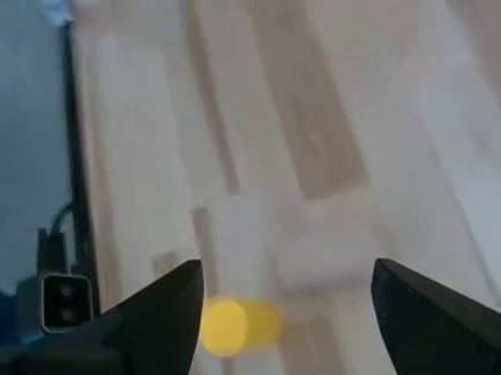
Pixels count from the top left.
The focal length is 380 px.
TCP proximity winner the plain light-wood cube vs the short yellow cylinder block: The short yellow cylinder block.
